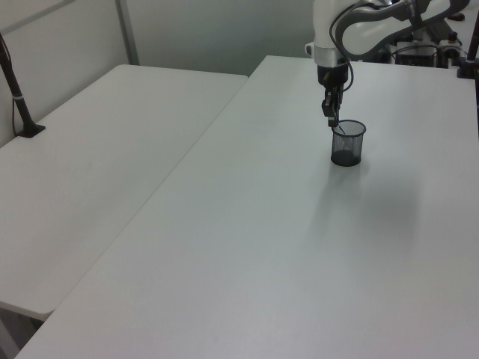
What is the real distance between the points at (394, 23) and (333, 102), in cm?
28.8
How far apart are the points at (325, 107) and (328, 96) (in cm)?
2.9
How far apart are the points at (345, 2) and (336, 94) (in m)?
0.228
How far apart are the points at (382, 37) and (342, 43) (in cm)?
8.0
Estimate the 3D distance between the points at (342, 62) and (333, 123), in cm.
18.2
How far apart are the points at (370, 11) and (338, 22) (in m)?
0.104
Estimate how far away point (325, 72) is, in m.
1.103
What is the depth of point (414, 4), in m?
0.868
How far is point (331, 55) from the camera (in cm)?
106.3
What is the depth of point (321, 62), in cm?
108.6
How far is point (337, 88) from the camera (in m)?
1.152
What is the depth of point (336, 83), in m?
1.112
